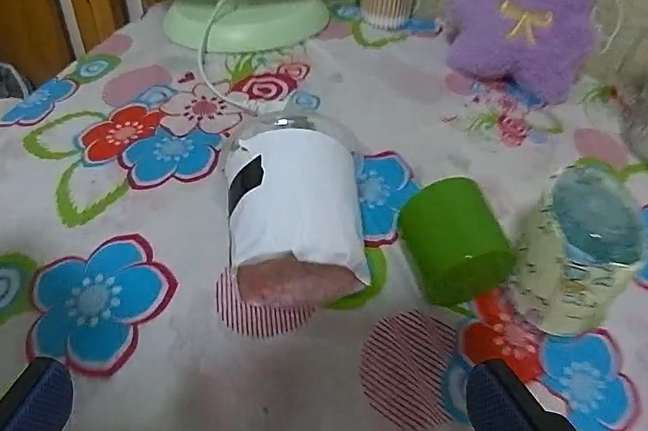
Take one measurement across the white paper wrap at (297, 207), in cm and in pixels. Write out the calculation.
Physical span ~ 5.7 cm
Edges: (231, 212), (358, 204)
Span in pixels = sqrt((358 - 231)**2 + (212 - 204)**2) = 127 px
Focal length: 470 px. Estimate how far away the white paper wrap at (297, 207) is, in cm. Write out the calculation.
Distance from the camera = focal length * physical span / span in pixels = 470 * 5.7 / 127 = 21.1 cm
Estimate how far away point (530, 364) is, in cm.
20.5
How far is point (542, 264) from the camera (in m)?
0.197
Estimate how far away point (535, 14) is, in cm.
31.2
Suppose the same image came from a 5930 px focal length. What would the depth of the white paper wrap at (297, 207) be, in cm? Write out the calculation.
Distance from the camera = focal length * physical span / span in pixels = 5930 * 5.7 / 127 = 266.1 cm
